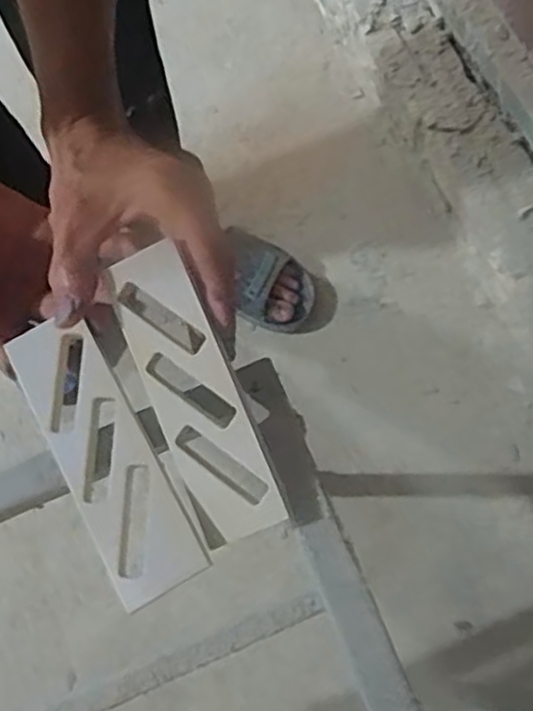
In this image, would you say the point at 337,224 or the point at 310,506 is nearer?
the point at 310,506

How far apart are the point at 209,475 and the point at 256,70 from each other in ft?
2.739

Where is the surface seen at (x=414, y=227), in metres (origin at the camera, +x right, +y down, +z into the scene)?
(0.189, -0.164, 0.881)

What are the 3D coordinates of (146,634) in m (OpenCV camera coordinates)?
(-0.128, 0.297, 0.757)

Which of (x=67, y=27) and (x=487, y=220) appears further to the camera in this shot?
(x=487, y=220)

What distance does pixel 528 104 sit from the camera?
2.378 feet

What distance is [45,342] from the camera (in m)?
0.336

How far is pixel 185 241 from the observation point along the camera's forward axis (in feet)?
1.075

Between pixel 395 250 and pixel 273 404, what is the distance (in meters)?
0.587

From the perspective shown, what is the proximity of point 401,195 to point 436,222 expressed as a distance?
0.060 meters

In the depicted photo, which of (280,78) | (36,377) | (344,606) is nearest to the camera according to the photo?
(344,606)

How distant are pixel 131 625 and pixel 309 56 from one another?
79.5 centimetres

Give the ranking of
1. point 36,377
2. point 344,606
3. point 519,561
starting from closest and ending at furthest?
point 344,606 < point 36,377 < point 519,561

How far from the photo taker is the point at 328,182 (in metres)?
0.926

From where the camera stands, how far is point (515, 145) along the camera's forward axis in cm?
81.0

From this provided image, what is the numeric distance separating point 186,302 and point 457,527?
567 millimetres

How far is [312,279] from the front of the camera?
0.872 m

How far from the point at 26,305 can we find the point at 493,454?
0.578m

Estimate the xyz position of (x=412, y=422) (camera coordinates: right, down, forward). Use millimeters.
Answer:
(170, 77, 808)

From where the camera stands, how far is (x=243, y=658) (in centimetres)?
75.9

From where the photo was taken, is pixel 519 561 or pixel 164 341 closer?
pixel 164 341

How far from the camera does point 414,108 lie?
0.849 meters

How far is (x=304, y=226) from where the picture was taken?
89.7cm
